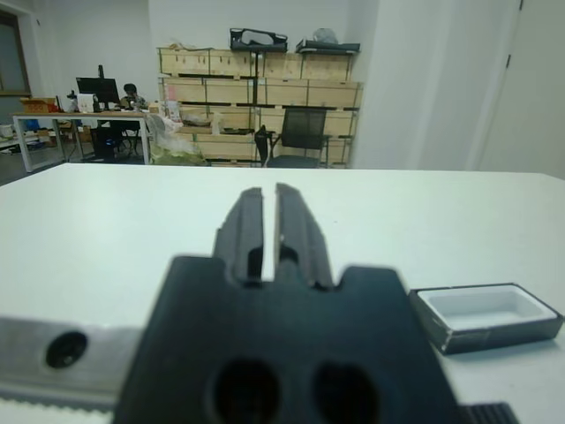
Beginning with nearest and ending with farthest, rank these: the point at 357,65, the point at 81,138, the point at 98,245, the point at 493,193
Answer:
the point at 98,245, the point at 493,193, the point at 357,65, the point at 81,138

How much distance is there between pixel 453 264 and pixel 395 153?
7.905 feet

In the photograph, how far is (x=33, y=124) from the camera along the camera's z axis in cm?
343.0

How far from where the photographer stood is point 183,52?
2451mm

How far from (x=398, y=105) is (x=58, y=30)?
4.36 meters

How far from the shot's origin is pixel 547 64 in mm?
1697

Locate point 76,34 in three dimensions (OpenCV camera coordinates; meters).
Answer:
(-2.535, -2.386, 3.389)

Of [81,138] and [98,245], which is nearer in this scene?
[98,245]

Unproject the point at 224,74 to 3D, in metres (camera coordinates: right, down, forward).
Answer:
(-0.404, -1.323, 2.484)

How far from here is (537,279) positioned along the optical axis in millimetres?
267

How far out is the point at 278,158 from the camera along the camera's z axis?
2347mm

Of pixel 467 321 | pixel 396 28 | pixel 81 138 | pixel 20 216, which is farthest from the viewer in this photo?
pixel 81 138

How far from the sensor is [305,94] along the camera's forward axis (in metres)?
2.44

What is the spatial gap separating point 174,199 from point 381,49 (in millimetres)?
2406

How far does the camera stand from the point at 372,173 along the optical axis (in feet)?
2.24

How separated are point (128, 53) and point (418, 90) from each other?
3527 mm

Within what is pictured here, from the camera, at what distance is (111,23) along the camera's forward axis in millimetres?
3333

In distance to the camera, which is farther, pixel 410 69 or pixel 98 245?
pixel 410 69

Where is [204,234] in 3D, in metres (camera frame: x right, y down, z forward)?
(-0.083, 0.028, 0.344)

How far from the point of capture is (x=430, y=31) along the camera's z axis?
6.762ft

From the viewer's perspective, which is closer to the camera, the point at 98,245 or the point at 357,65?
the point at 98,245

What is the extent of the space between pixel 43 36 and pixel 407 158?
4.85 meters

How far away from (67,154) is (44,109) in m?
0.80
